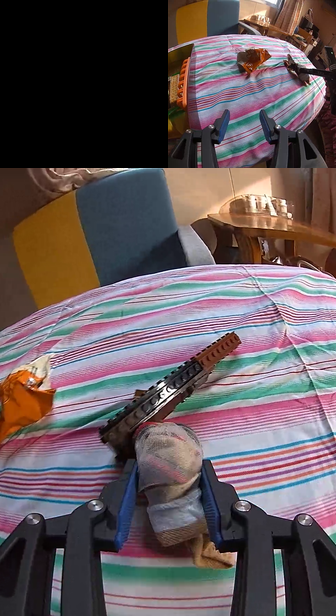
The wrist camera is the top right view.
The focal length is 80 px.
dist the orange snack bag at pixel 254,59 to the spot at pixel 265,147?
Options: 22.4 cm | 84.9 cm | 43.6 cm | 11.5 cm
22.4 cm
What's the depth to the orange snack bag at pixel 254,59?
Options: 49.2 cm | 22.5 cm
22.5 cm
Guess how far the orange clip at pixel 184,82 is from the lens.
Options: 5.1 cm | 10.1 cm
10.1 cm
Out of the spot at pixel 265,147 and the striped cloth at pixel 246,90, which one is the farther away?
Options: the spot at pixel 265,147 | the striped cloth at pixel 246,90
the striped cloth at pixel 246,90
Does the spot at pixel 195,71 fall at a range of less than 40 cm from the camera?
Options: No | Yes
Yes
